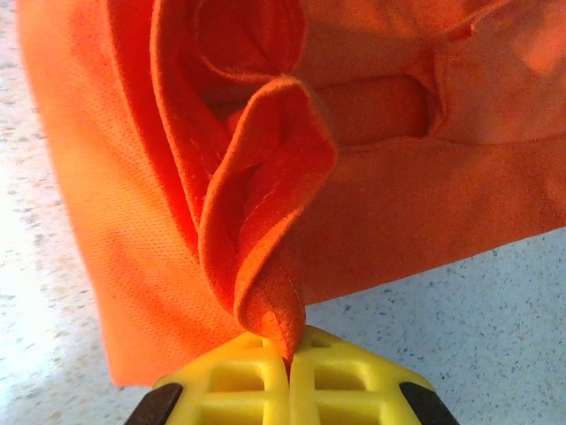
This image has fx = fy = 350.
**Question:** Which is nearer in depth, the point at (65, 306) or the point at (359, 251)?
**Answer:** the point at (65, 306)

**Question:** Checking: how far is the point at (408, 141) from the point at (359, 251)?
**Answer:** 7.7 cm

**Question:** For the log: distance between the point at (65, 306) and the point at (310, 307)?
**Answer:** 14.0 cm

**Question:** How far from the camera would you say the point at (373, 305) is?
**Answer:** 23.7 cm

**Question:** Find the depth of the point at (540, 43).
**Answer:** 24.0 cm

